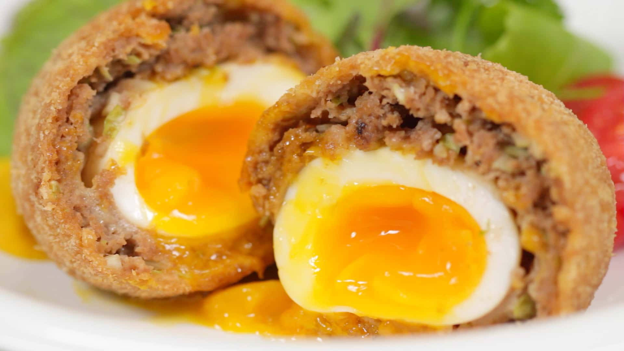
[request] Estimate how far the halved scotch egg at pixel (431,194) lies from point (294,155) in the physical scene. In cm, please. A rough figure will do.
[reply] About 3 centimeters.
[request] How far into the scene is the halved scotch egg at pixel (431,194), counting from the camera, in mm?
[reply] About 173 millimeters.
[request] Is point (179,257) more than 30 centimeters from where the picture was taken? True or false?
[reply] False.
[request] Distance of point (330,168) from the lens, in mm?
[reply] About 183 millimeters.
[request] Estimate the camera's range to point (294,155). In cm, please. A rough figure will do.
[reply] About 19 centimeters.
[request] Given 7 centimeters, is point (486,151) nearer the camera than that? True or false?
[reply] False.
